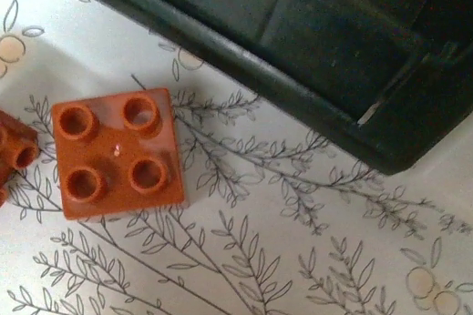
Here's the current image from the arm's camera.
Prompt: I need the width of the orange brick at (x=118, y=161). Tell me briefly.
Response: About 3.1 cm across.

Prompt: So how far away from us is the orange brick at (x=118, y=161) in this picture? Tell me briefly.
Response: That's 9.2 cm.

